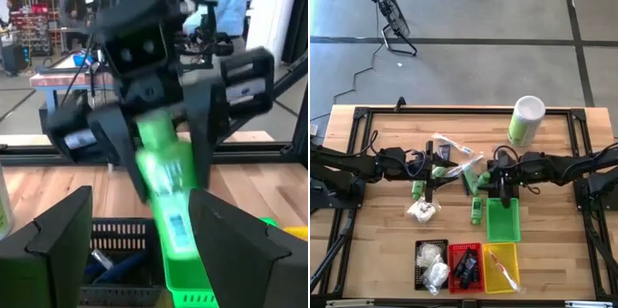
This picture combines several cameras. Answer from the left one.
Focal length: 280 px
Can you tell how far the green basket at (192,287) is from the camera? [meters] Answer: 0.3
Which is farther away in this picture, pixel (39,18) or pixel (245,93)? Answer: pixel (39,18)
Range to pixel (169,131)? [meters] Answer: 0.2
